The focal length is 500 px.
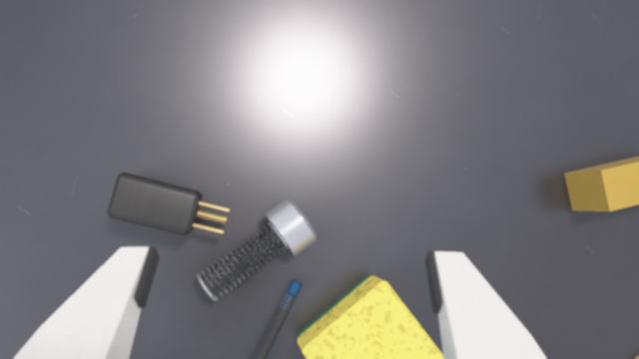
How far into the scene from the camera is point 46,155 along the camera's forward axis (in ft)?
0.958

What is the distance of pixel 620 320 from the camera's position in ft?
1.166

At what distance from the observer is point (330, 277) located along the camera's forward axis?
31.9cm

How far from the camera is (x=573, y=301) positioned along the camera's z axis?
1.146ft

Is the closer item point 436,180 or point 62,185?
point 62,185

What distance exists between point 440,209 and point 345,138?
0.080 m

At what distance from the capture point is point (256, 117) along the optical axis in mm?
315

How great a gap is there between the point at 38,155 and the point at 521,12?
12.94 inches

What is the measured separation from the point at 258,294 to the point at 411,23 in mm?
205

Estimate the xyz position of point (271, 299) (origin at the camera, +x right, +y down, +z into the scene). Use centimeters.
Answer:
(-3.0, 7.5, 31.2)

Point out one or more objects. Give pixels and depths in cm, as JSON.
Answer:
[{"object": "charger", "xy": [160, 204], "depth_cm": 26.8}, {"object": "block", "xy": [605, 186], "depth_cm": 31.8}, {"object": "bolt", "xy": [279, 234], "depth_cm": 28.9}, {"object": "pencil", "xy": [278, 320], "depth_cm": 30.5}]

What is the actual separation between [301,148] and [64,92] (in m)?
0.144

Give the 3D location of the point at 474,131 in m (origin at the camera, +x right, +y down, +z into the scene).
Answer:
(0.106, -0.033, 0.341)

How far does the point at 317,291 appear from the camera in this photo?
31.7cm

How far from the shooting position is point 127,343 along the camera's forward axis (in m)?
0.127

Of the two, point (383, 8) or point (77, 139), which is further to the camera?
point (383, 8)

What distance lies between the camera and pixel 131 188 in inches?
10.44

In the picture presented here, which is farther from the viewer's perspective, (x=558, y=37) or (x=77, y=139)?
(x=558, y=37)
